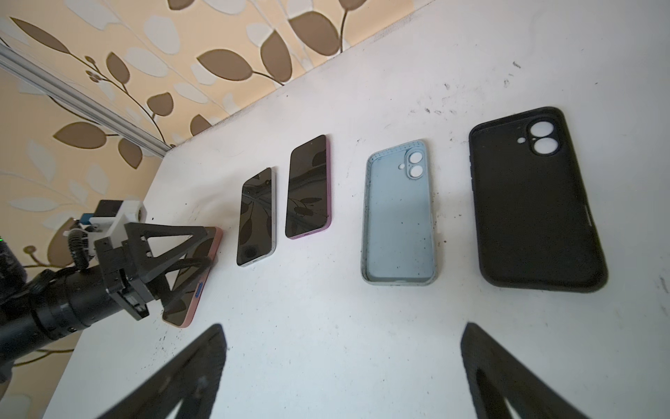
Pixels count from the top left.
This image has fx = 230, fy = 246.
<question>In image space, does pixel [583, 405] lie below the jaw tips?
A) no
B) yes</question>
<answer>B</answer>
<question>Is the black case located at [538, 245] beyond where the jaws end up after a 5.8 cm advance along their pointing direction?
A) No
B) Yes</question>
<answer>B</answer>
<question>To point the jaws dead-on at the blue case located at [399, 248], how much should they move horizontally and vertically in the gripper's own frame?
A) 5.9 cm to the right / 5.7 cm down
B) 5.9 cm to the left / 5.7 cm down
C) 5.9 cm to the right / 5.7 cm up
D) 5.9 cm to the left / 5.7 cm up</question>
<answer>A</answer>
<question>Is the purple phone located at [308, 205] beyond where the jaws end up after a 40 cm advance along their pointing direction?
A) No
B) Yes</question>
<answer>A</answer>
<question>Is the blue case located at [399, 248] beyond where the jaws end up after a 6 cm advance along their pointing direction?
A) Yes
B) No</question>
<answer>A</answer>
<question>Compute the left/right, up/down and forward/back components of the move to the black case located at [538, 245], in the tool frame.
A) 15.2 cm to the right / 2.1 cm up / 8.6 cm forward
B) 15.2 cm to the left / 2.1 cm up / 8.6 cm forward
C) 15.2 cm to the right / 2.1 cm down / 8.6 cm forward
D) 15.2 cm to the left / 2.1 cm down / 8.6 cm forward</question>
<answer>C</answer>
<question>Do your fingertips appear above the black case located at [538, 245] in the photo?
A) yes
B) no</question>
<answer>B</answer>
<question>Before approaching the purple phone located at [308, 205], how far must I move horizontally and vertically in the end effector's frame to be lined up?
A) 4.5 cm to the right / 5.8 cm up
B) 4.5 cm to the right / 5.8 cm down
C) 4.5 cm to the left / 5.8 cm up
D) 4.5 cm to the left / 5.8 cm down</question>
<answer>D</answer>
